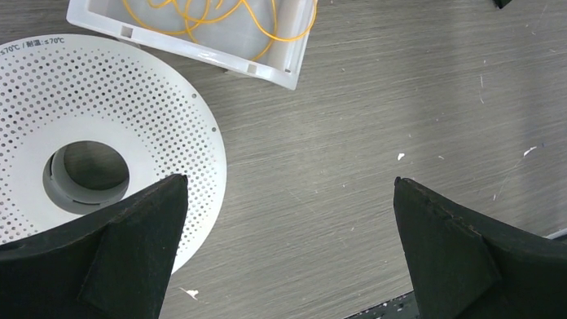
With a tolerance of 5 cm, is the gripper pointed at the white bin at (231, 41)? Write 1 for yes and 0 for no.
0

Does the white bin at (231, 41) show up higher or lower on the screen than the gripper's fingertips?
higher

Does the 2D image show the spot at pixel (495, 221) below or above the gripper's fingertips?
below

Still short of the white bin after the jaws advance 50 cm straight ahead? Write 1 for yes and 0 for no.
0

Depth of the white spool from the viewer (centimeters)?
23.3

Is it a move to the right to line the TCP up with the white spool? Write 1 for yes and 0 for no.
0

